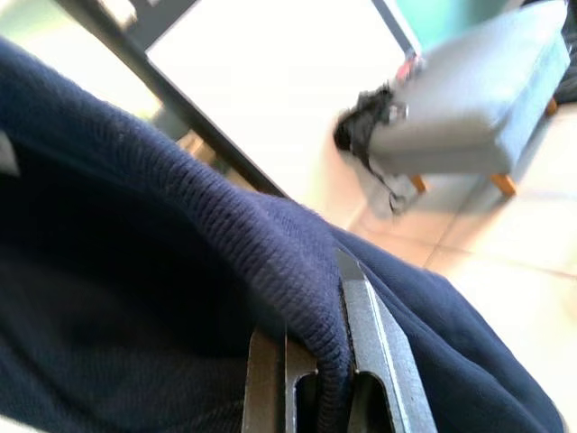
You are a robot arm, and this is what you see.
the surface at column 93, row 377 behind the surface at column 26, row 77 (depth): 2.4 centimeters.
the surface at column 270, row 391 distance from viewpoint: 6.0 centimeters.
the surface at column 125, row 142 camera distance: 6.5 centimeters.
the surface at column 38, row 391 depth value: 9.1 centimeters.
